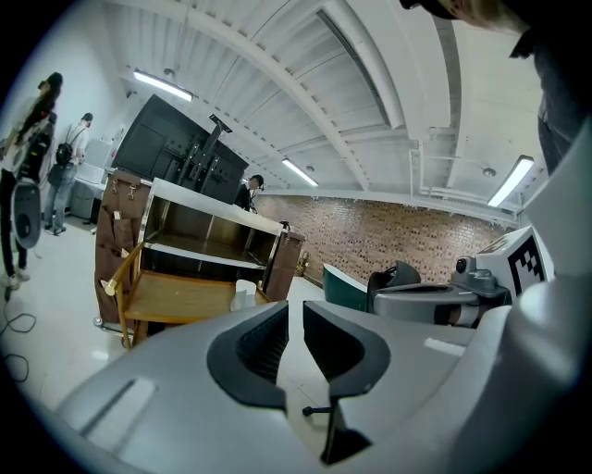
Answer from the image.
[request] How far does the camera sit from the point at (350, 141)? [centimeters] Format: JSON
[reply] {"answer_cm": 216}
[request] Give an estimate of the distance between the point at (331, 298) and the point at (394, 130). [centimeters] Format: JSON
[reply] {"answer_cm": 321}
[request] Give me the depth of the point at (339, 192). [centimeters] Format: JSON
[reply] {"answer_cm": 413}
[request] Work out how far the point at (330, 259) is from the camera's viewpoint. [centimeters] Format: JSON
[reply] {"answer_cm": 375}
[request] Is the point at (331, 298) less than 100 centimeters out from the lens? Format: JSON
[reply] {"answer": false}
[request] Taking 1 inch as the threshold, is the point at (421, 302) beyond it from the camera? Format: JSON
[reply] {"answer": true}
